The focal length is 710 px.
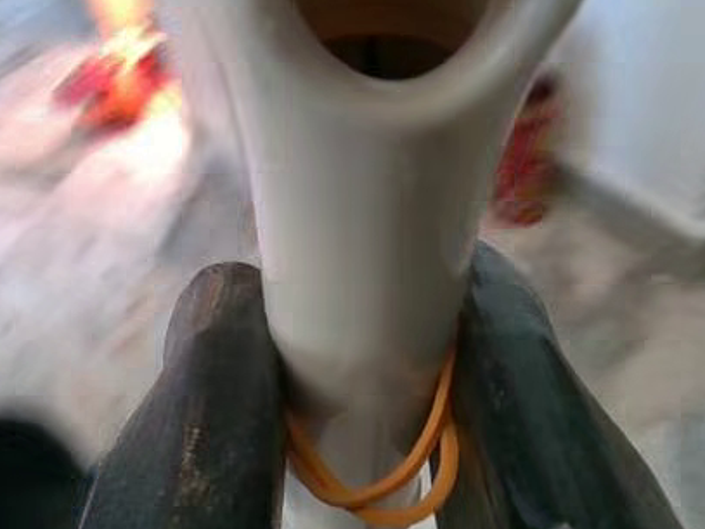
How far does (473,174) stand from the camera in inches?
2.50

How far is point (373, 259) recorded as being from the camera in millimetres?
64

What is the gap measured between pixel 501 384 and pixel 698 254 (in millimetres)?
1033

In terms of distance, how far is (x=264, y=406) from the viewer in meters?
0.07

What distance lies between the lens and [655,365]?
3.122 ft

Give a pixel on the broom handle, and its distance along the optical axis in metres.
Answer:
(362, 188), 0.060 metres

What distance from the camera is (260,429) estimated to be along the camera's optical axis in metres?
0.06

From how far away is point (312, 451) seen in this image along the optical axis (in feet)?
0.27

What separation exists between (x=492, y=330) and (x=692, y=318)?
1.02m

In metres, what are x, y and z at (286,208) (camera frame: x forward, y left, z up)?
(0.063, 0.006, 0.005)

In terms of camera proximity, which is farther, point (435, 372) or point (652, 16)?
point (652, 16)

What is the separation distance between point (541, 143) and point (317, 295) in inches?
41.24

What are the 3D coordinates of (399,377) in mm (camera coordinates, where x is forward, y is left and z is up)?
(75, -5, -12)

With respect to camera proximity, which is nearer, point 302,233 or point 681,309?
point 302,233

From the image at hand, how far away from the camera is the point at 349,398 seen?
7.6cm

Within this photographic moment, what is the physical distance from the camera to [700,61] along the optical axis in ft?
2.92

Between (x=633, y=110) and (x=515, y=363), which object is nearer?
(x=515, y=363)

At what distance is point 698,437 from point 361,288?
3.112 ft

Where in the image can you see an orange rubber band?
[394, 512]
